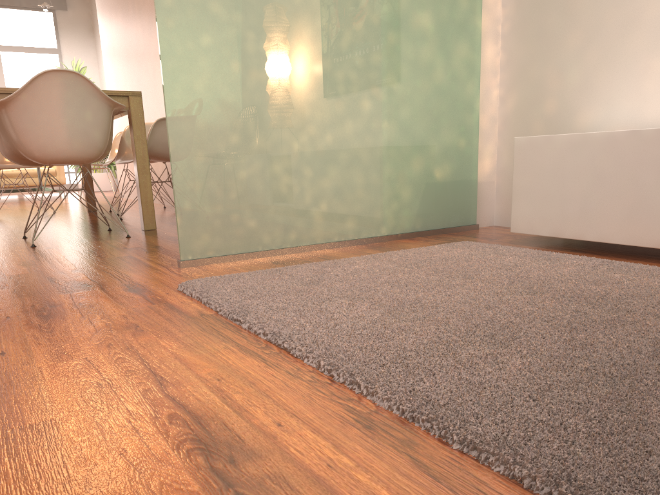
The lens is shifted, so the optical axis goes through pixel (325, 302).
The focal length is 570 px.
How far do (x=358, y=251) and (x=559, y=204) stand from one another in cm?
81

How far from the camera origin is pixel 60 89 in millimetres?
2822

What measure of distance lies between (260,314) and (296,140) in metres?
1.18

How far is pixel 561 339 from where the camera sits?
1.12 meters

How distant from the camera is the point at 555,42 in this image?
8.56 feet

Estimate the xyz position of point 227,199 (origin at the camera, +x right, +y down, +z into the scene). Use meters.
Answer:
(-0.38, -0.40, 2.23)

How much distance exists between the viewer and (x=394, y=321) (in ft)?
4.23

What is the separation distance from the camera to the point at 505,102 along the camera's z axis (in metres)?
2.90

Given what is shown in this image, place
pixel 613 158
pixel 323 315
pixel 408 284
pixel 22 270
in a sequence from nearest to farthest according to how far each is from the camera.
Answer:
1. pixel 323 315
2. pixel 408 284
3. pixel 613 158
4. pixel 22 270

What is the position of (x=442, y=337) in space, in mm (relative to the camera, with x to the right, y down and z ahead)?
(237, 71, 1159)

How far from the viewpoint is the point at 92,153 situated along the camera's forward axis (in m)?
3.06

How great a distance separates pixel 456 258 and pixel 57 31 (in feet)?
35.2

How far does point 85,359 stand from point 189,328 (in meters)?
0.26

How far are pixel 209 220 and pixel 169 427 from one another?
146 centimetres

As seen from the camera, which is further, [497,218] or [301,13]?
[497,218]

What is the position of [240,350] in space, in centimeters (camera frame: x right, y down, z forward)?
(-18, 10, 120)

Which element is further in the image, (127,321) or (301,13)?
(301,13)

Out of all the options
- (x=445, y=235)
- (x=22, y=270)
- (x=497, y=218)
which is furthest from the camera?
(x=497, y=218)

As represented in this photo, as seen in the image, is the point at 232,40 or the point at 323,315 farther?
the point at 232,40

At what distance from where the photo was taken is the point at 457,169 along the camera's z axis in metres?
2.82

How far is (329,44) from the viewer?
7.65 feet

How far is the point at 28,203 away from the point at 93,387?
6877mm

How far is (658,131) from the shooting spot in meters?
1.85
